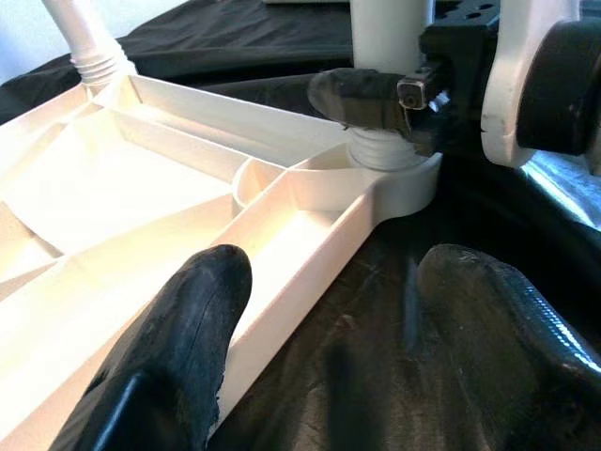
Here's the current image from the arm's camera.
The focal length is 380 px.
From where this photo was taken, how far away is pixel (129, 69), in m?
0.338 m

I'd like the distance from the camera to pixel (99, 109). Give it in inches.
12.3 in

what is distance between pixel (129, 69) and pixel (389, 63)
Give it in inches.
10.8 in

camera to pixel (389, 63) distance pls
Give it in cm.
16.1 cm

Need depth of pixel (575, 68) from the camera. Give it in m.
0.118 m

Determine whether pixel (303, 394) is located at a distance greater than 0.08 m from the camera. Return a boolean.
true

